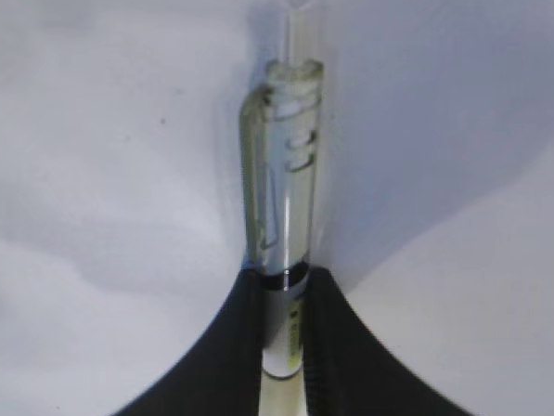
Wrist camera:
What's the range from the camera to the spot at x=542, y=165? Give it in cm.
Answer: approximately 9.1 cm
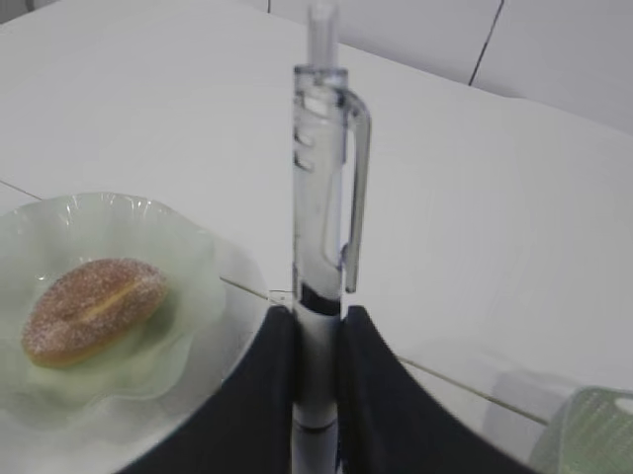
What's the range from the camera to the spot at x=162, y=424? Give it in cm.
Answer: approximately 37.4 cm
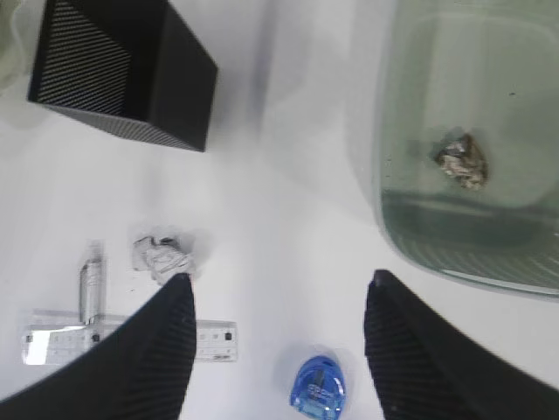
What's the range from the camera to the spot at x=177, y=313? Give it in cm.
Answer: approximately 10.0 cm
